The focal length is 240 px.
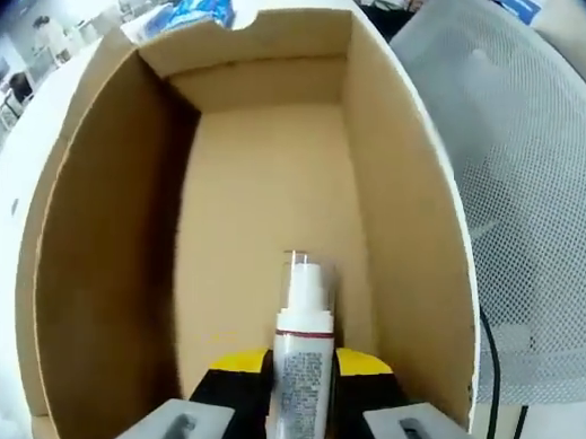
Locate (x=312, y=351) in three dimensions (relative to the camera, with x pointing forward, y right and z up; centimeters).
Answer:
(9.3, 0.8, -5.8)

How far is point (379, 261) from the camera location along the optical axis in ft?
0.390

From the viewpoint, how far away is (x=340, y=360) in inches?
3.48

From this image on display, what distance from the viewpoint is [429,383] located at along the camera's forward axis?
6.0 cm

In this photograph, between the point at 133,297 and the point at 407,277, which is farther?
the point at 133,297

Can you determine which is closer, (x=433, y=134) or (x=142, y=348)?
(x=433, y=134)

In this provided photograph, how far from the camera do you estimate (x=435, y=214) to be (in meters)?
0.066

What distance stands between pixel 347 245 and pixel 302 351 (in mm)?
71

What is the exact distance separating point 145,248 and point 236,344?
0.084 meters

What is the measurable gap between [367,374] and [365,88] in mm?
144

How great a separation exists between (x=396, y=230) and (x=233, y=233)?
0.317 ft

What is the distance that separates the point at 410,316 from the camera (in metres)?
0.082

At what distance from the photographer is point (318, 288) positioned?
10.9 centimetres

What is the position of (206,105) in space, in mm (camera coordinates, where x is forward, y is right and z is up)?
(179, -75, 99)

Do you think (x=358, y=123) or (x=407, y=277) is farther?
(x=358, y=123)

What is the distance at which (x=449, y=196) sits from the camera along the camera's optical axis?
0.057 m

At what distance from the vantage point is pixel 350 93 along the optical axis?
0.151 metres

